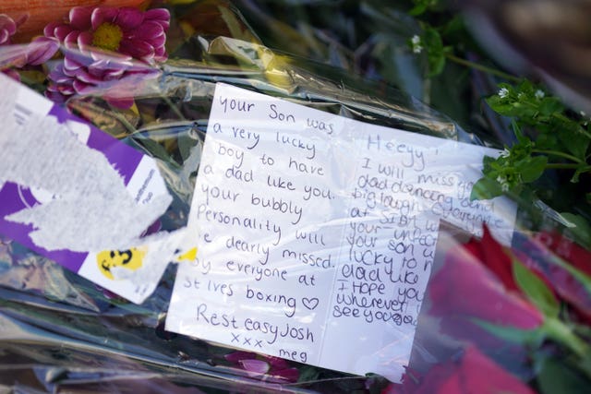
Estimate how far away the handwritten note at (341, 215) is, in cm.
88.4
